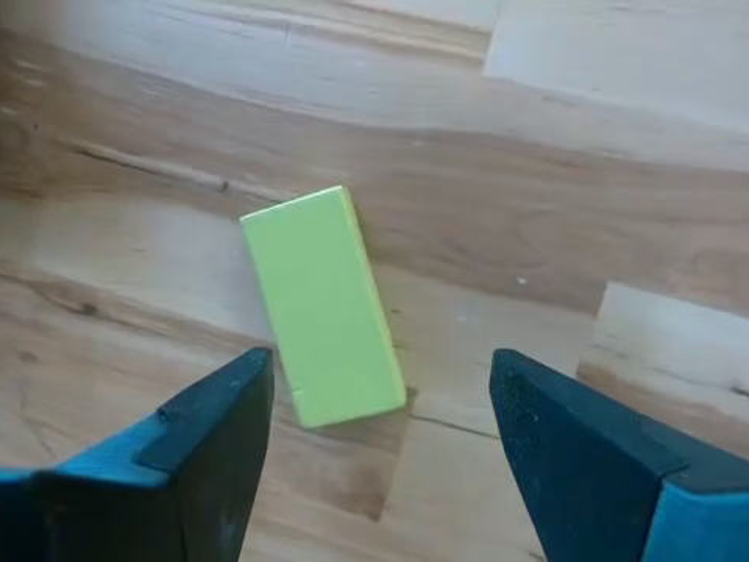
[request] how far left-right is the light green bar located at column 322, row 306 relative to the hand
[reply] left: 1.6 cm
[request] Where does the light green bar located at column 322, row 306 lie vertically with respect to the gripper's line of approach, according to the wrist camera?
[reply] up: 0.3 cm
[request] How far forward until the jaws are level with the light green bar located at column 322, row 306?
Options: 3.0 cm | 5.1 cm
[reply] 3.0 cm
